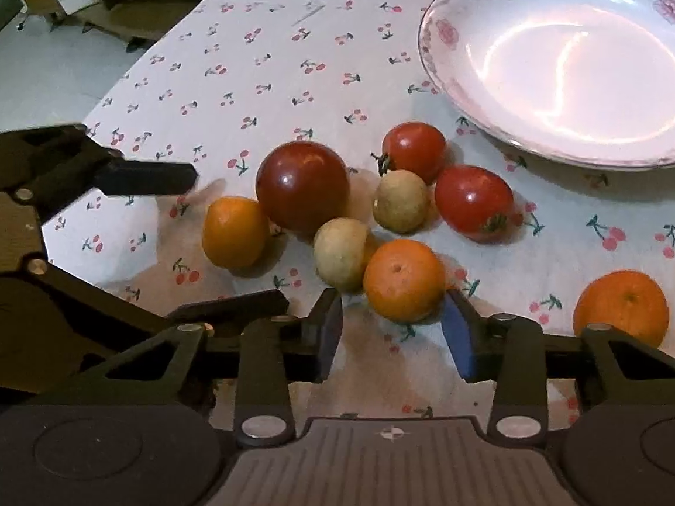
### If your gaze crosses the photo side to side and lands on the tangerine near (630, 301) earlier than the red round fruit near (415, 145), which edge is it heading toward, right or left?
left

### To pan the camera from the large dark red tomato near (302, 182) toward the red round fruit near (415, 145), which way should it turn, right or left?
right

